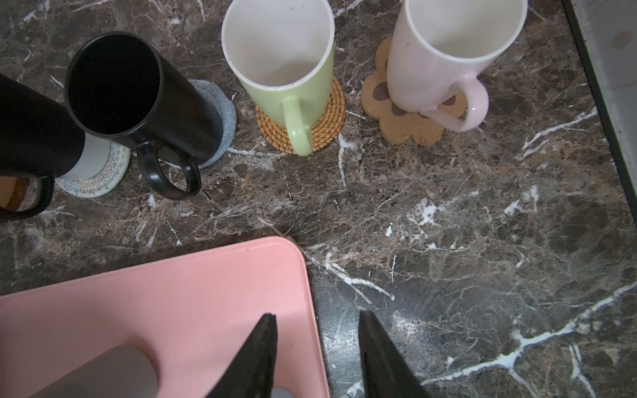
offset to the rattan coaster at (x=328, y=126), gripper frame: Right: 1 cm, up: 4 cm, forward: 20 cm.
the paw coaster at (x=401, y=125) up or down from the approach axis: Up.
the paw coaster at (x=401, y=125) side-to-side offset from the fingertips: Right: 9 cm.
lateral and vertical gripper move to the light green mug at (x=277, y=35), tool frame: Left: 4 cm, up: 12 cm.
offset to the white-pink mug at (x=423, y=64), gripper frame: Right: 8 cm, up: 10 cm, forward: 13 cm.
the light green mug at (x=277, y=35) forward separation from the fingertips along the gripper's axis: 18 cm.
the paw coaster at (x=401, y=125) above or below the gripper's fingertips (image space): Above.
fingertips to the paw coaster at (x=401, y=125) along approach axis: 20 cm.
